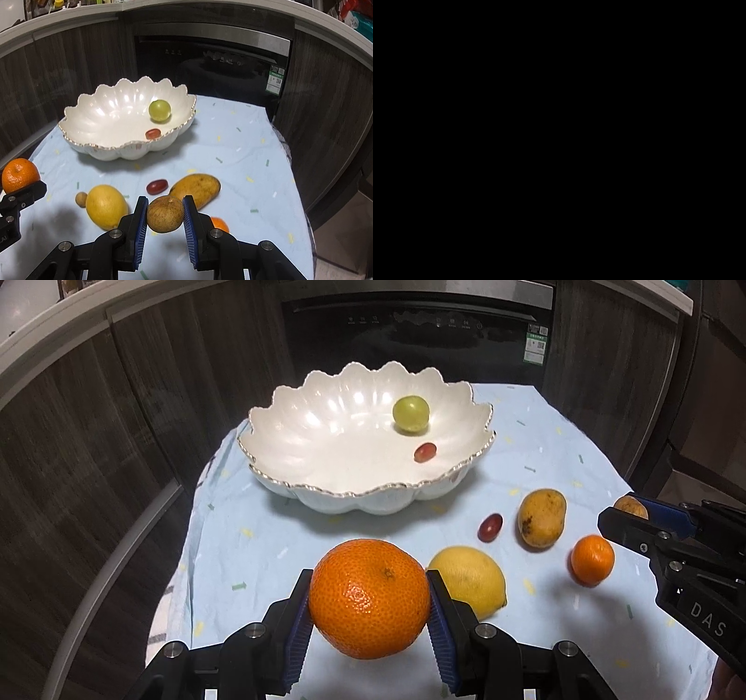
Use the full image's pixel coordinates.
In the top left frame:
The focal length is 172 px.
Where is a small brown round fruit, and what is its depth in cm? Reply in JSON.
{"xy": [166, 214], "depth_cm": 9.8}
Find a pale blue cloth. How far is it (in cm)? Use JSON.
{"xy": [246, 159], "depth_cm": 28.6}
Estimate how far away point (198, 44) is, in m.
0.466
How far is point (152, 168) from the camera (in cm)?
28.6
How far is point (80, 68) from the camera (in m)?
0.524
